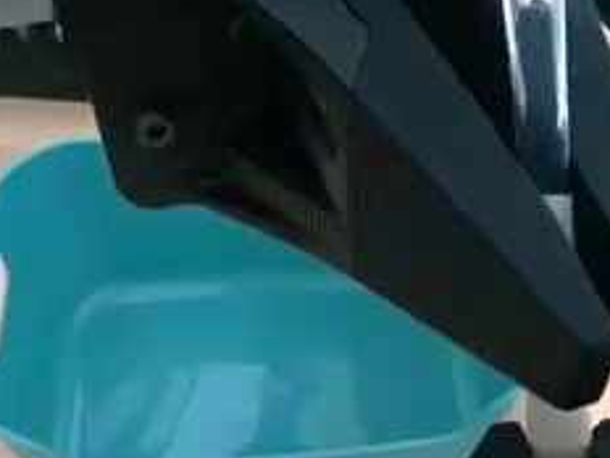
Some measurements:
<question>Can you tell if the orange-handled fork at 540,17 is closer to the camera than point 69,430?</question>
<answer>yes</answer>
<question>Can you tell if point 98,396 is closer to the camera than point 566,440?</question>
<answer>no</answer>
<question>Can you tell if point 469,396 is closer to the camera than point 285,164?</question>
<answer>no</answer>
